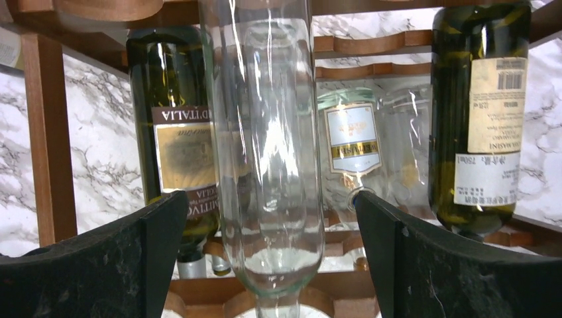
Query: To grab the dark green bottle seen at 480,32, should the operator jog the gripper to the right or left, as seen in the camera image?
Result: right
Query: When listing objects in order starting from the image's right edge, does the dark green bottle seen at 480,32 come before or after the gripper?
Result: before
